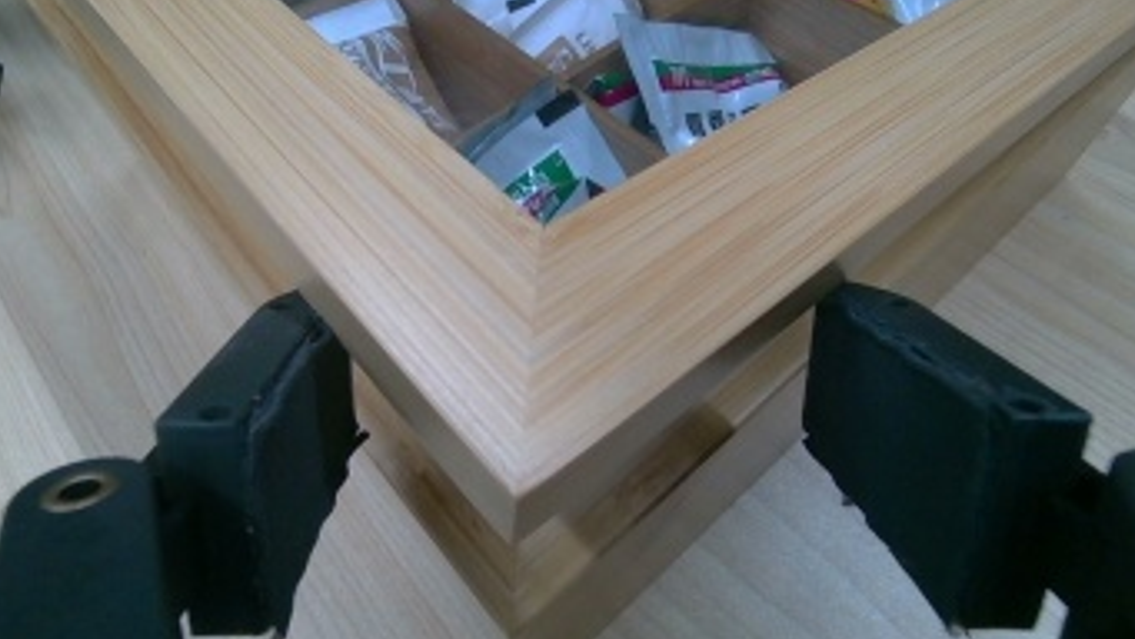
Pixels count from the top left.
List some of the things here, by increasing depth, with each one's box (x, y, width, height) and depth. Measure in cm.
1. small condiment packet: [473, 93, 153, 130]; 15.6 cm
2. small condiment packet: [586, 70, 63, 63]; 16.4 cm
3. small condiment packet: [619, 17, 167, 136]; 17.2 cm

